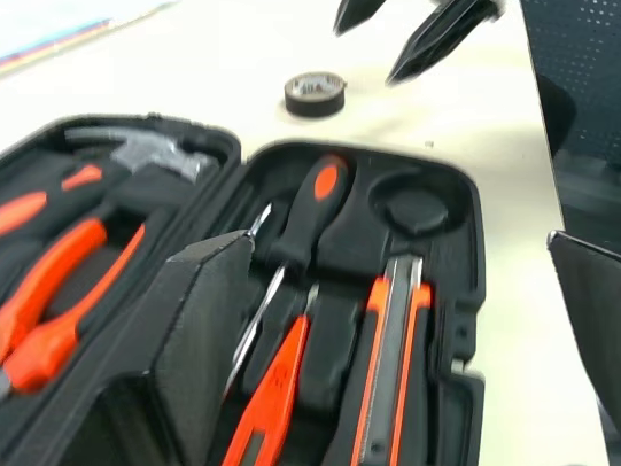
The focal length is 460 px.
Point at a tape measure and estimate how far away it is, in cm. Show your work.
Position in the image: (313, 95)
Endpoints: (285, 95), (343, 95)
Size in the image = 343 - 285 = 58 px
Actual size ≈ 4.7 cm
Distance = focal length · actual size / size in the image = 460 · 4.7 / 58 = 37.3 cm
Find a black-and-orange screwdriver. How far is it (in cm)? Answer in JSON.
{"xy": [318, 199], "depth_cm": 25.4}
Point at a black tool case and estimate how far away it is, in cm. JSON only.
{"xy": [134, 420], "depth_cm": 6.2}
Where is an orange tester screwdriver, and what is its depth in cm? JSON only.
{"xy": [253, 455], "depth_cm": 15.9}
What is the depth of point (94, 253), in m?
0.225
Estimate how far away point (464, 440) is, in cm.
16.3
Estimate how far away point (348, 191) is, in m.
0.269
